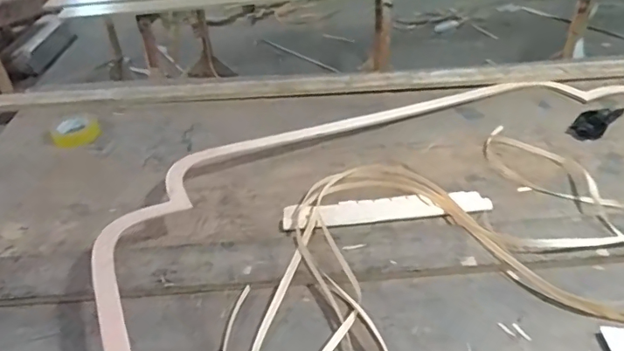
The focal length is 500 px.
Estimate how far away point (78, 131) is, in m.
1.27
